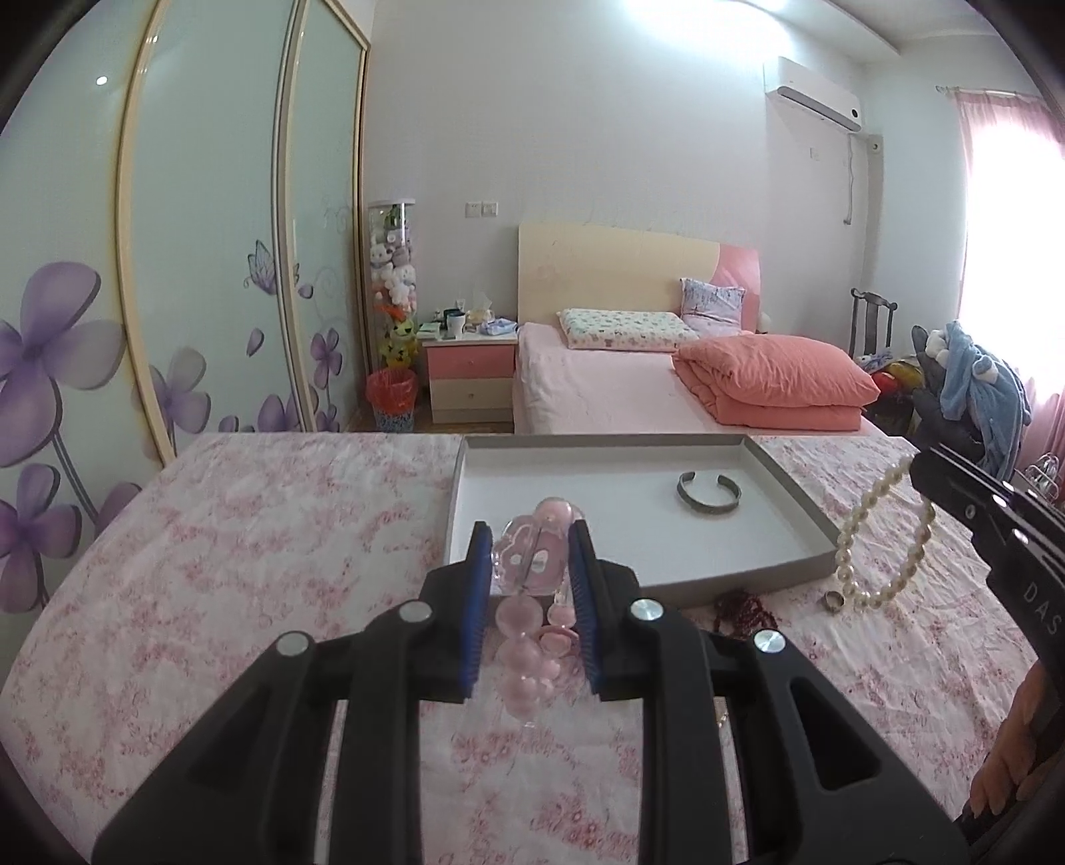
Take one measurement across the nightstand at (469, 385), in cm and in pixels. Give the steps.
Actual size ≈ 46.3 cm
Endpoints: (468, 333), (471, 422)
Apparent size = sqrt((471 - 468)^2 + (422 - 333)^2) = 89 px
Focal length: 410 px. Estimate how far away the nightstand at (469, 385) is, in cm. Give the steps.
Depth = focal length * actual size / apparent size = 410 * 46.3 / 89 = 213.3 cm
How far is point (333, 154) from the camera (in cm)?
143.5
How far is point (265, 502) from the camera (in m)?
0.347
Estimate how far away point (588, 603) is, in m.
0.080
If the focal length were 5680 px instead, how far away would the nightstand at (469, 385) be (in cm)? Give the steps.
Depth = focal length * actual size / apparent size = 5680 * 46.3 / 89 = 2954.9 cm
